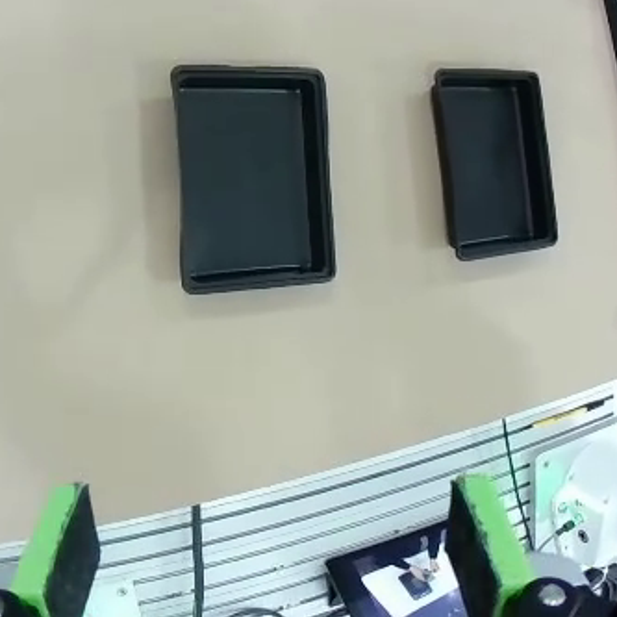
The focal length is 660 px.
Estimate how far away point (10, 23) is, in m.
0.502
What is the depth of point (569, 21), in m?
0.701
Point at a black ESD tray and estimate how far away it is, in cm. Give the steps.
Pixel: (252, 123)
Opposite edges: (248, 67), (258, 288)
Apparent size = sqrt((258 - 248)^2 + (288 - 67)^2) = 221 px
Physical size: about 19.1 cm
Depth = focal length * physical size / apparent size = 660 * 19.1 / 221 = 57.0 cm
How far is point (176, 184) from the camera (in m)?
0.563
